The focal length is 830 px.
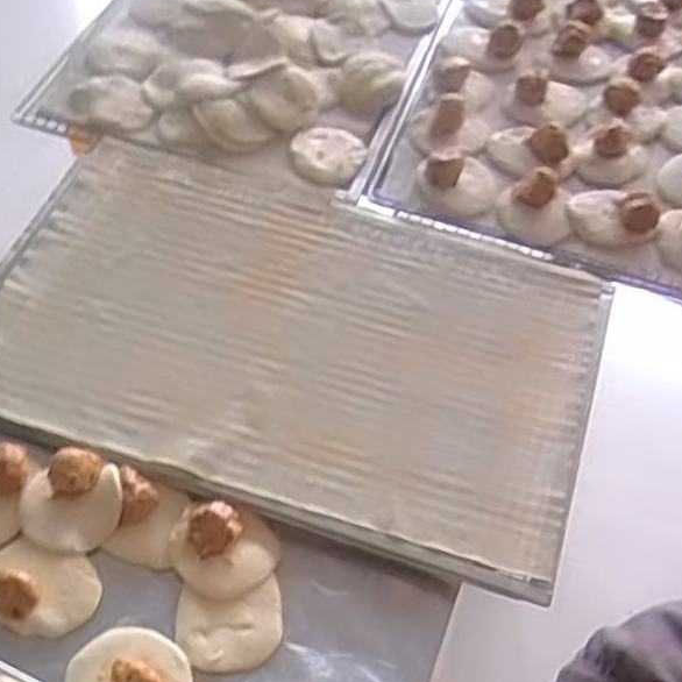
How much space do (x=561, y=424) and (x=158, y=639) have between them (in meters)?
0.43

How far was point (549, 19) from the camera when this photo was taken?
1.27 m

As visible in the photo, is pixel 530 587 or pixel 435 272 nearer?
pixel 530 587

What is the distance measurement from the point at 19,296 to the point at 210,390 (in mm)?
228

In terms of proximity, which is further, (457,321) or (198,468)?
(457,321)

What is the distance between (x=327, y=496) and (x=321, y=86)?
0.62 meters

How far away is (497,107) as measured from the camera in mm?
1139

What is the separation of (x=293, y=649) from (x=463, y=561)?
165 millimetres

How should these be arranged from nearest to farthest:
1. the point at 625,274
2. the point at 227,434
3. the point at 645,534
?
the point at 227,434
the point at 625,274
the point at 645,534

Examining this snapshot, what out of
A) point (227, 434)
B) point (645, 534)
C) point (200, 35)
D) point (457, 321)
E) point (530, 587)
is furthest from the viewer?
point (645, 534)

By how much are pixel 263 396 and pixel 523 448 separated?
0.25 meters

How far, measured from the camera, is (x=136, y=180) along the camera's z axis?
0.98 metres

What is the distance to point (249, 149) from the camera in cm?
104.1

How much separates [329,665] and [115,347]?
1.245 feet

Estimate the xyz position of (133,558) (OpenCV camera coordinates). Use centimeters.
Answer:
(-17.7, 18.4, 67.0)

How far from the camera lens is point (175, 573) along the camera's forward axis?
2.168 feet

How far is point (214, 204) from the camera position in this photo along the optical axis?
0.97 meters

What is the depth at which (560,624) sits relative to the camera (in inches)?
63.36

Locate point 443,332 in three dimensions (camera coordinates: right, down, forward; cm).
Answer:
(10.2, -0.3, 87.9)

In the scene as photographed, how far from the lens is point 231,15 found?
1.19 m

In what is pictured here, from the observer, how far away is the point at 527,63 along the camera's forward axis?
1.20 metres

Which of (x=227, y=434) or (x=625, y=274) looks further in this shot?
(x=625, y=274)

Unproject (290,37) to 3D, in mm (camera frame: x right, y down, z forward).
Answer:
(-73, -384, 1193)
